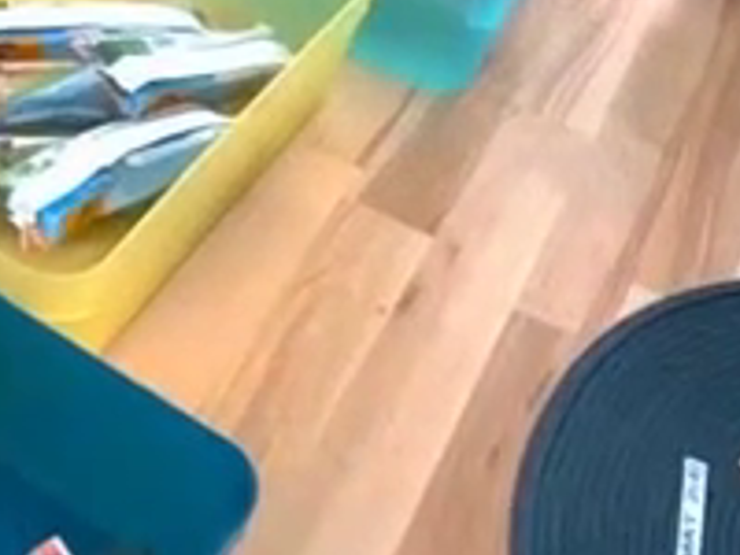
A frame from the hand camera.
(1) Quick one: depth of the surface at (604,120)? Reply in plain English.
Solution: The surface at (604,120) sits about 62.8 cm away.
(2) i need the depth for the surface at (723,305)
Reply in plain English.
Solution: Roughly 54.4 cm.
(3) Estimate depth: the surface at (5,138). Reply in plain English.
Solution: Somewhere near 48.1 cm.
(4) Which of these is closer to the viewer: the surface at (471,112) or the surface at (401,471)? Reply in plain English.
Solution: The surface at (401,471) is in front.
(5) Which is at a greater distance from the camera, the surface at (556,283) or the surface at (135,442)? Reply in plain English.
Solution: The more distant is the surface at (556,283).
